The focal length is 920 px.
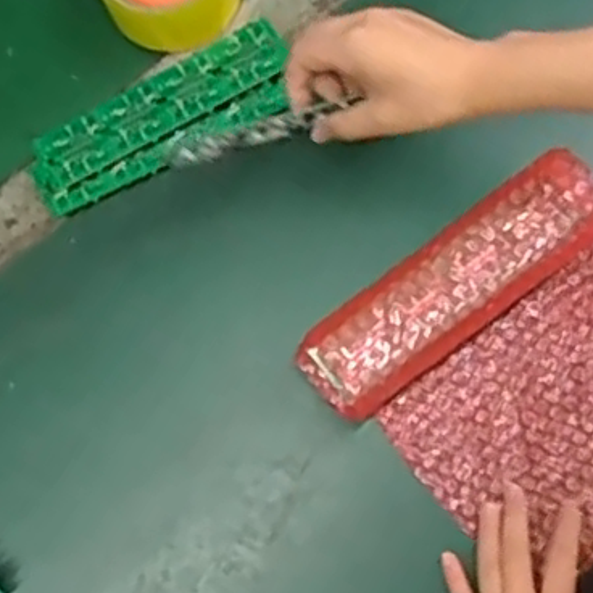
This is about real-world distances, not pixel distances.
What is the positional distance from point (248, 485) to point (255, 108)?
259mm

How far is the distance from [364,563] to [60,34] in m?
0.424

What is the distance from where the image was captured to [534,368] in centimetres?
60.3

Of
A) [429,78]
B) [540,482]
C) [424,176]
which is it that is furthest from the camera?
[424,176]

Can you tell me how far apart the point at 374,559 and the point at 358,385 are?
0.134 meters

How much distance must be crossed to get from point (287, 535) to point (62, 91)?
13.84 inches

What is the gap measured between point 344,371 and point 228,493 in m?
0.130

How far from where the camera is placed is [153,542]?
0.596m

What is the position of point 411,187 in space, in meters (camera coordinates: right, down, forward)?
(0.082, -0.077, 0.648)

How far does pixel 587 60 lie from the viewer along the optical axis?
465 millimetres

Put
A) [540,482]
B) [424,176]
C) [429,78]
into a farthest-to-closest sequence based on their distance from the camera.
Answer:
[424,176], [540,482], [429,78]

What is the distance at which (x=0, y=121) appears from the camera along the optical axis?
26.55 inches

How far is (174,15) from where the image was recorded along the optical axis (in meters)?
0.643

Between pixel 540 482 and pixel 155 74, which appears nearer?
pixel 540 482

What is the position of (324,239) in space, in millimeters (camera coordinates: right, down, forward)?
(20, -40, 646)

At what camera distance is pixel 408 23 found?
530 mm

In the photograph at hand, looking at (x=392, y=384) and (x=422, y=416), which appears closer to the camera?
(x=392, y=384)

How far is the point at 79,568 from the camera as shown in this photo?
0.599 meters

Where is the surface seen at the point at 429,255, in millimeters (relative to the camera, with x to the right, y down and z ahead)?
(82, -25, 559)

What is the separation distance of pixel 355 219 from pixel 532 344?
5.94 inches

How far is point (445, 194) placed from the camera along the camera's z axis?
64.7cm

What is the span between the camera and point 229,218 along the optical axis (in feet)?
2.115

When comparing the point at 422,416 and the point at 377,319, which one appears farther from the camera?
the point at 422,416
